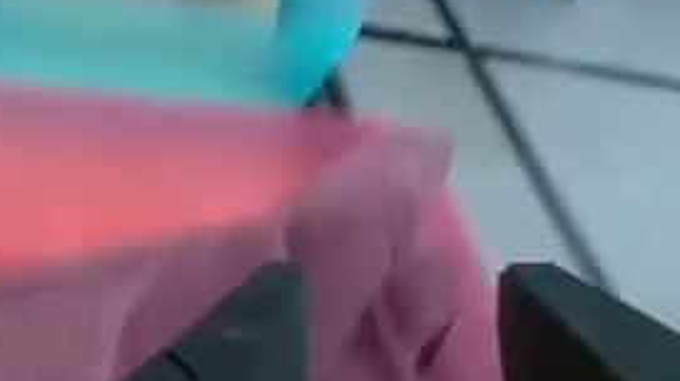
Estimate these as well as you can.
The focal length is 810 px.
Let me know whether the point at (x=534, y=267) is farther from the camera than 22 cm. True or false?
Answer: false
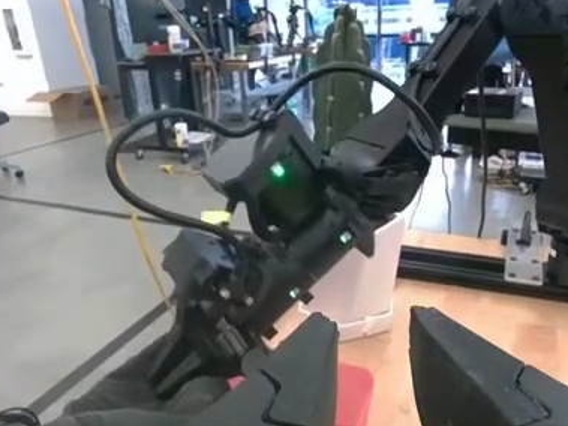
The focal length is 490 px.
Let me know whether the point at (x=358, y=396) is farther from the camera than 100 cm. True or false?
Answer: false
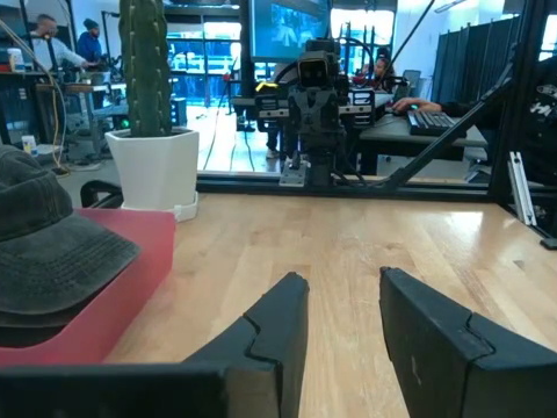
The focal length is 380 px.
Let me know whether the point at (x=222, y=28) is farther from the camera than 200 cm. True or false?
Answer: true
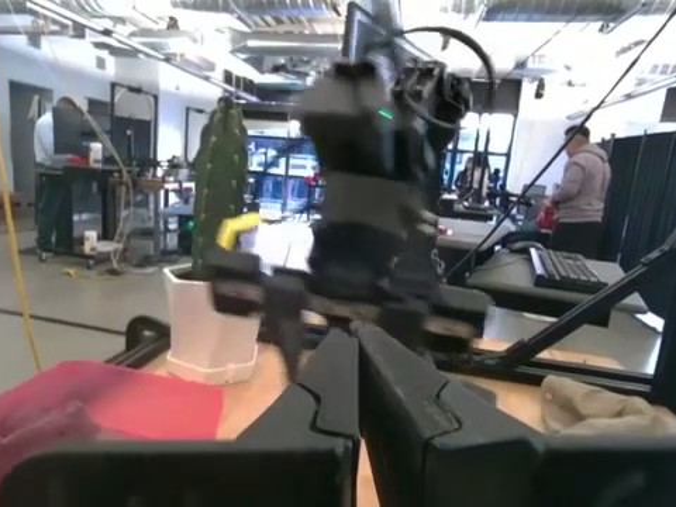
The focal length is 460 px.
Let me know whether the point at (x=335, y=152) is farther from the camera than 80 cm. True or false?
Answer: false
